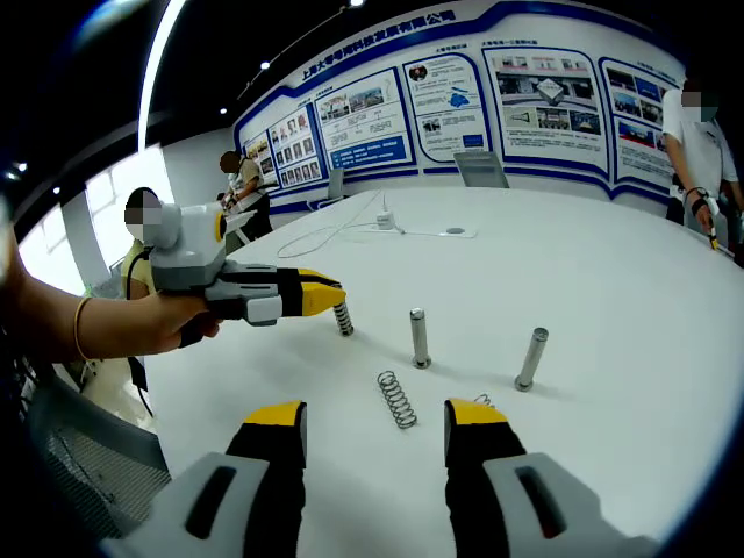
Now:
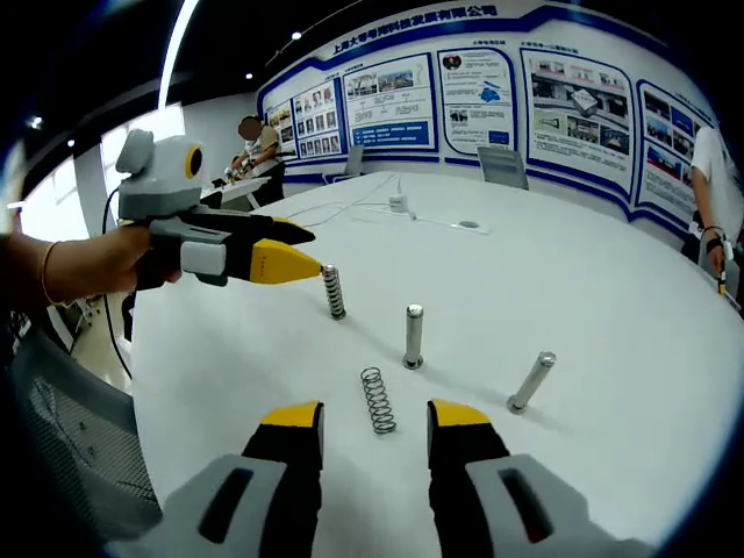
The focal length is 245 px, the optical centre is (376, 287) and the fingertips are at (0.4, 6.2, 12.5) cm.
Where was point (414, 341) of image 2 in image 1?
[420, 342]
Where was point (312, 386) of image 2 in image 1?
[334, 397]
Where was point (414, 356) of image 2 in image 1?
[422, 356]
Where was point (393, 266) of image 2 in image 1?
[391, 280]
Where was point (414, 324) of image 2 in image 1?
[418, 327]
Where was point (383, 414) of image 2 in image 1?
[403, 410]
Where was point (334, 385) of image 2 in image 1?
[354, 393]
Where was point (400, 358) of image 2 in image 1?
[410, 360]
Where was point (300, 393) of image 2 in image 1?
[322, 404]
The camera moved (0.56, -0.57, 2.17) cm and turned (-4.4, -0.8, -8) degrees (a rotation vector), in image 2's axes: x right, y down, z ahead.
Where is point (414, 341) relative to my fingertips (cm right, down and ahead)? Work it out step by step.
Match in image 1: (420, 342)
Lens distortion: small
Without the rotation = (420, 342) rotated by (4.4, 0.8, 8) degrees = (416, 328)
Disparity in y = 328 - 341 = -13 px
Pixels from centre = 328 - 287 = 41 px
Depth = (focal length × move down - pixels from centre × move ahead) / disparity = (245 × (-0.57) - 41 × 2.17) / (-13) = (-139.65 - 88.97) / (-13) = -228.62 / (-13) = 17.6 cm
Right of the camera = (x - centre x) × depth / focal length = (414 - 376) × 17.6 / 245 = 2.7 cm
Down from the camera = (y - centre y) × depth / focal length = (341 - 287) × 17.6 / 245 = 3.9 cm
Offset = (right, down, depth) - fingertips = (2.7, 3.9, 17.6) - (0.4, 6.2, 12.5) = (2.3, -2.3, 5.1) cm
Is that point where the fingertips would close? no
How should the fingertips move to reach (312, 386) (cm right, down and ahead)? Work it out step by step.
Match in image 1: (334, 397)
Lens distortion: small
Without the rotation = (334, 397) rotated by (4.4, 0.8, 8) degrees = (326, 369)
Disparity in y = 369 - 386 = -17 px
Pixels from centre = 369 - 287 = 82 px
Depth = (focal length × move down - pixels from centre × move ahead) / disparity = (245 × (-0.57) - 82 × 2.17) / (-17) = (-139.65 - 177.94) / (-17) = -317.59 / (-17) = 18.7 cm
Right of the camera ≈ -5.4 cm
Down from the camera ≈ 8.2 cm
Offset = (right, down, depth) - fingertips = (-5.4, 8.2, 18.7) - (0.4, 6.2, 12.5) = (-5.8, 2.0, 6.2) cm
Is that point where the fingertips would close? no
